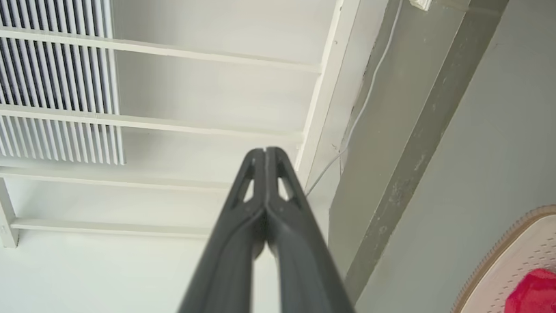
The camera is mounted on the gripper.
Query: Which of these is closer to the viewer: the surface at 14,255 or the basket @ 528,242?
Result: The basket @ 528,242.
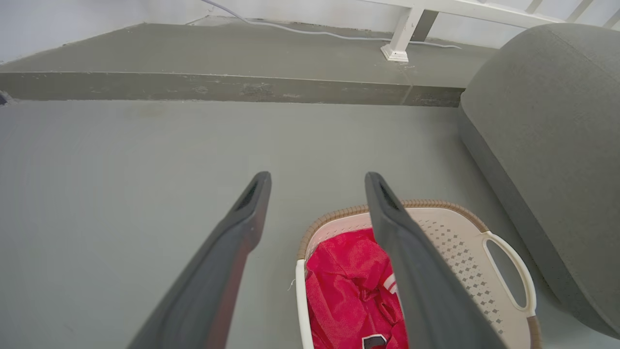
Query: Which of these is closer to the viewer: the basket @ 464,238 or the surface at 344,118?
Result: The basket @ 464,238.
